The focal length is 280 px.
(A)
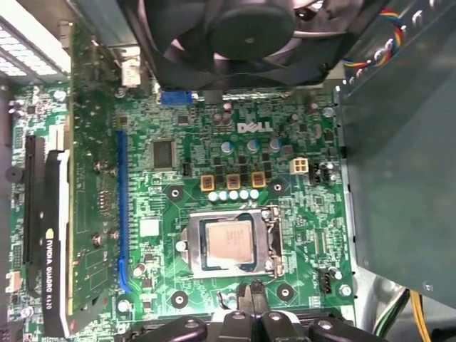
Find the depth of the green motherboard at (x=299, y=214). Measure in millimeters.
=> 208
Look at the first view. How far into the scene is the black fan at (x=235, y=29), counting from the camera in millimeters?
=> 111
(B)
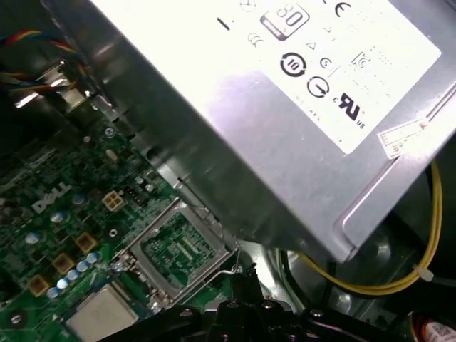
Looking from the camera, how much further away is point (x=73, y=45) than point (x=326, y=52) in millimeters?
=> 63
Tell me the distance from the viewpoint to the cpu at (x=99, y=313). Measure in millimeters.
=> 174
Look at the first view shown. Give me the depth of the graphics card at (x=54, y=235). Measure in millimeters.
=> 132
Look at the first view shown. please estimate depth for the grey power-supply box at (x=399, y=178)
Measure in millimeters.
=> 159
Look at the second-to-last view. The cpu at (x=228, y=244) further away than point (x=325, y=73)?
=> yes
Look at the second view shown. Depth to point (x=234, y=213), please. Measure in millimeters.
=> 131
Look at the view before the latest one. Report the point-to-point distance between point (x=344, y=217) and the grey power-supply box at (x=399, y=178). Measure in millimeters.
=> 59
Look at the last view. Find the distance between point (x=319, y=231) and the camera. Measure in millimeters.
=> 62
